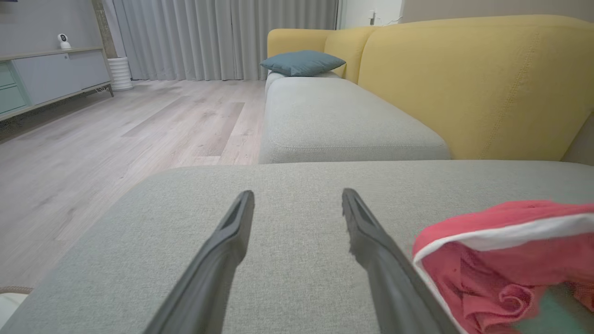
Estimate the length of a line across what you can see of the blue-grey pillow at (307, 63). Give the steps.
Physical size ~ 64.4 cm
Endpoints: (261, 63), (345, 63)
Size in pixels = 345 - 261 = 84 px
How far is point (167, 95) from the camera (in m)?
2.504
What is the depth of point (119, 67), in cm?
256.7
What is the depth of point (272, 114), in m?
0.832
